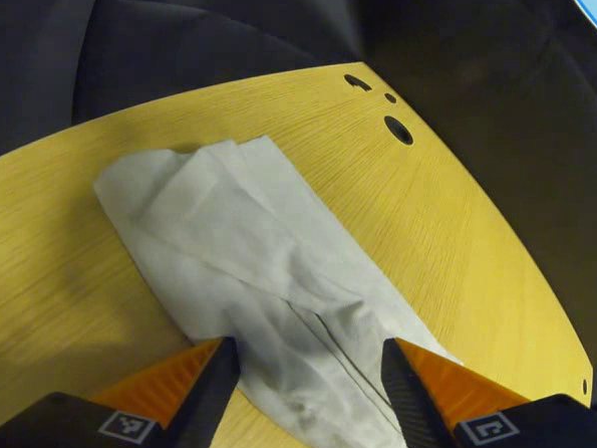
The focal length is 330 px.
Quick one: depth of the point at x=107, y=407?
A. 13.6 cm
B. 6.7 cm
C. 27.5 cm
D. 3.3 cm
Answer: B. 6.7 cm
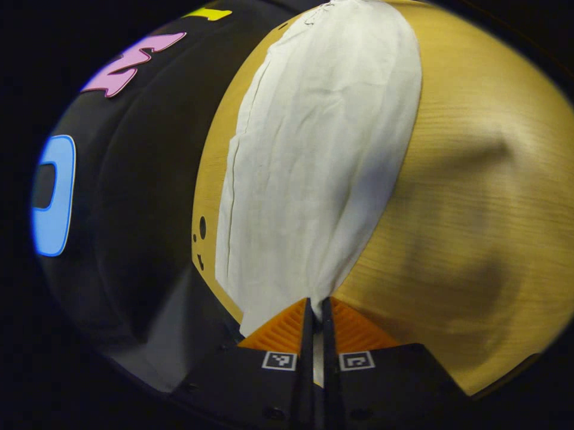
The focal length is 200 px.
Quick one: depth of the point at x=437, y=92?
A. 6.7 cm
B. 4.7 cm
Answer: A. 6.7 cm
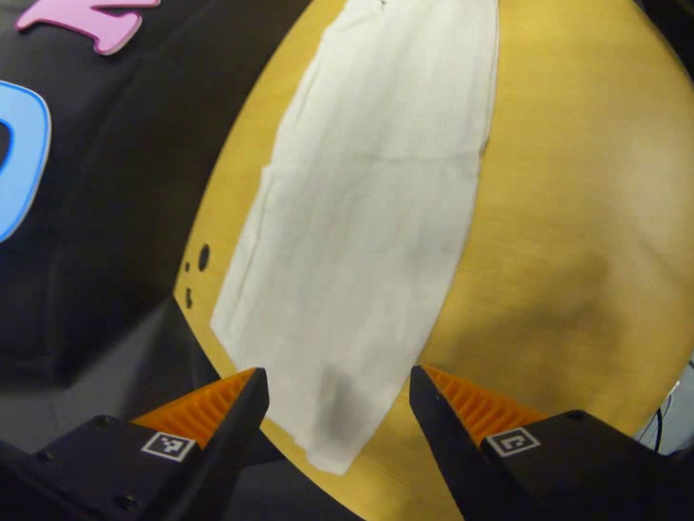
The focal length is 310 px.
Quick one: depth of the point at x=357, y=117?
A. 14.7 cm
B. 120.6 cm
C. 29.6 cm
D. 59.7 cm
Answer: C. 29.6 cm
